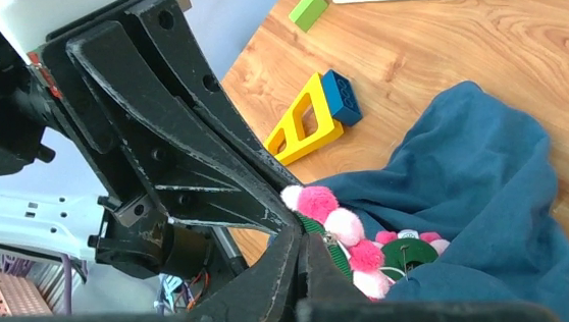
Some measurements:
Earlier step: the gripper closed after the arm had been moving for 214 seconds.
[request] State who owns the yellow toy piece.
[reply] The photo can't show who owns the yellow toy piece.
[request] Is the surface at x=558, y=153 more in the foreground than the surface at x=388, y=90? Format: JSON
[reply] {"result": true}
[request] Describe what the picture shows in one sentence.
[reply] A black robot gripper is at a fuzzy pink, white and green item beside a dark teal cloth on a wooden surface, with yellow, blue and green toy blocks nearby.
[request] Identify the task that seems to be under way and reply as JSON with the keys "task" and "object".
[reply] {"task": "gripping or placing an item at the cloth", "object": "pink, white and green fuzzy item"}
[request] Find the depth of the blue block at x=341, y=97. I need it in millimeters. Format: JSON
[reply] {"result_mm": 488}
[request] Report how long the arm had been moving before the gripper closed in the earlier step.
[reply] The arm had been moving for 214 seconds.
